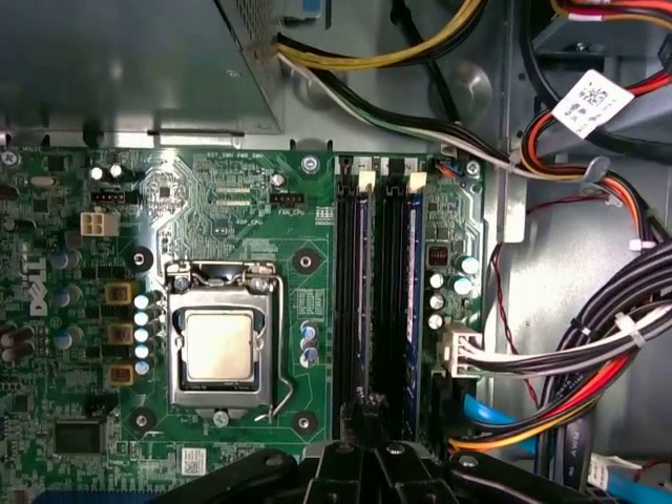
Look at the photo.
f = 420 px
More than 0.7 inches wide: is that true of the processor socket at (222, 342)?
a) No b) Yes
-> b
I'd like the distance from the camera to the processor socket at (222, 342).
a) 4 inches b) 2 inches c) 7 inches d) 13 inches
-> c
